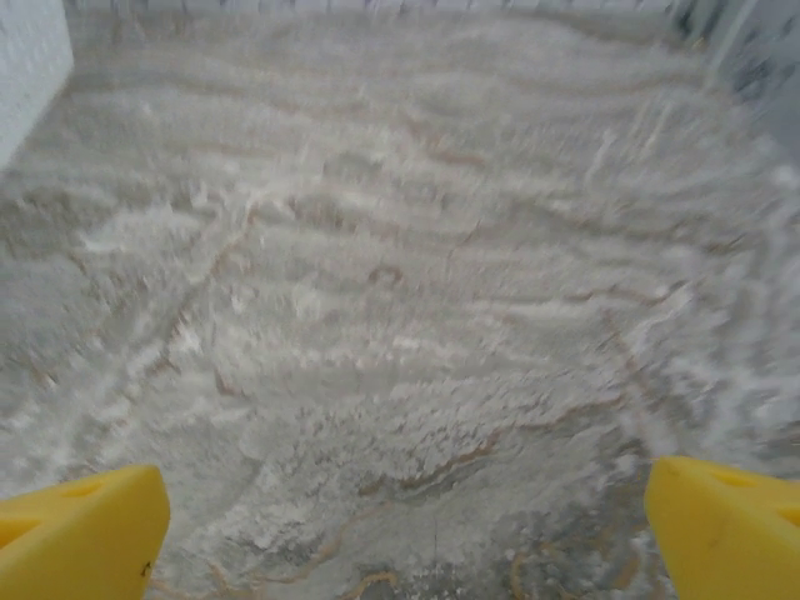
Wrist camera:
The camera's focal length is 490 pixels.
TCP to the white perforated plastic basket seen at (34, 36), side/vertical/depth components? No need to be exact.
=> Move 19 cm to the left, 9 cm up and 22 cm forward.
